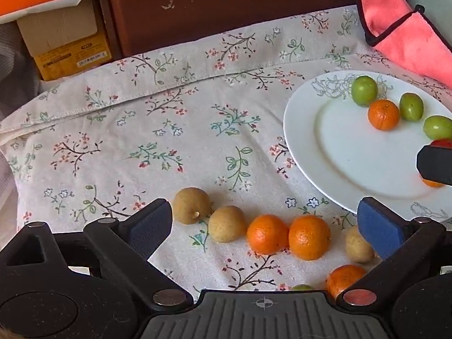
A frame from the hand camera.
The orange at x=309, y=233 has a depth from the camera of 21.1 centimetres.
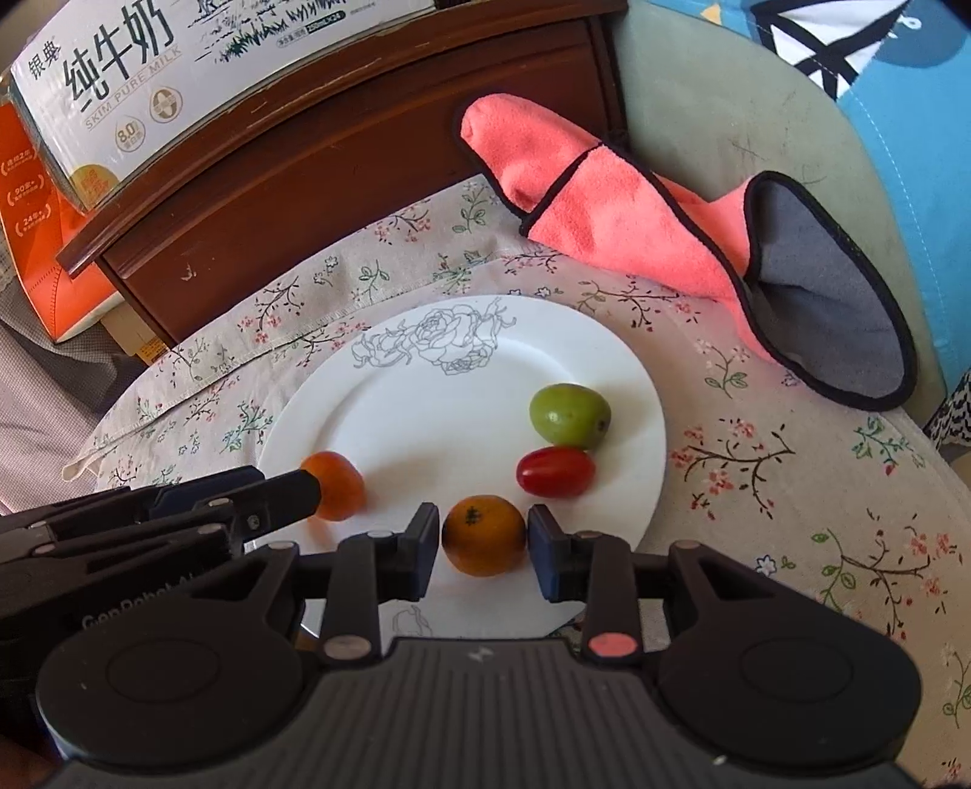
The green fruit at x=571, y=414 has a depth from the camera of 17.9 centimetres.
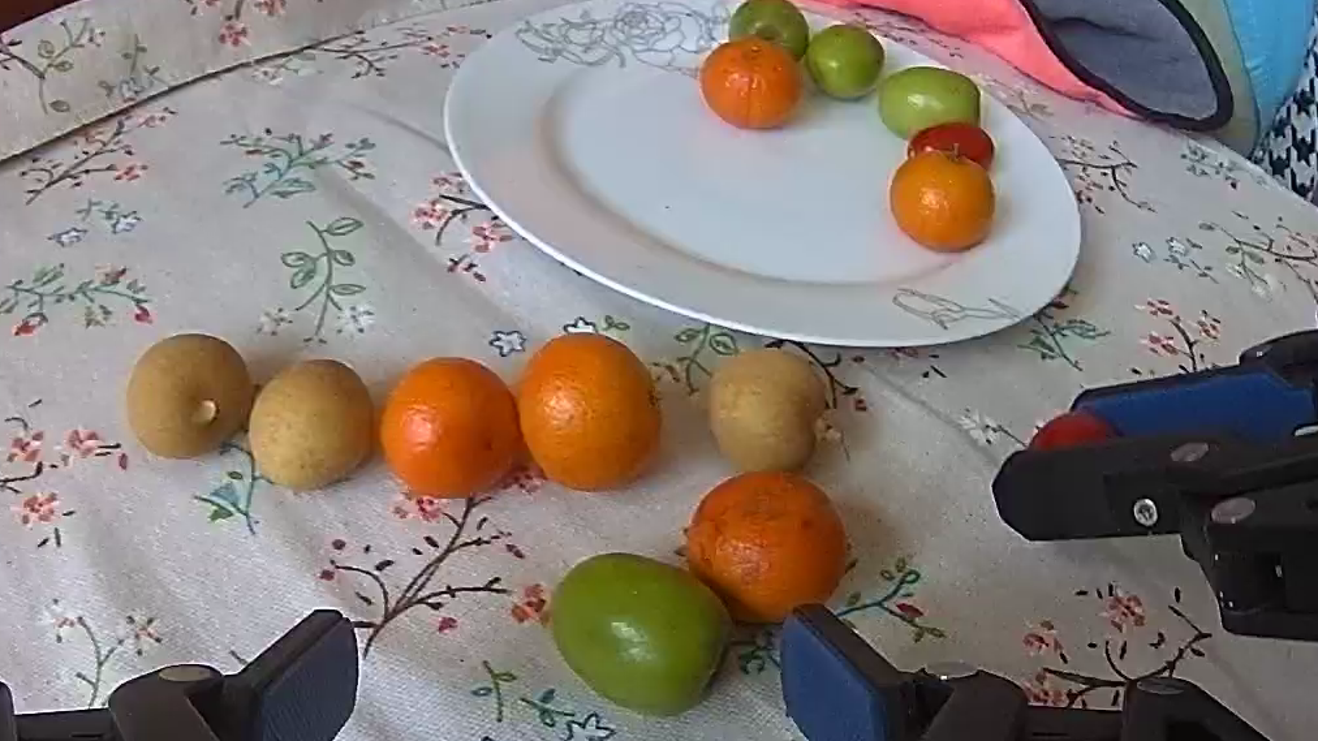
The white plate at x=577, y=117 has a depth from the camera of 30.9 centimetres.
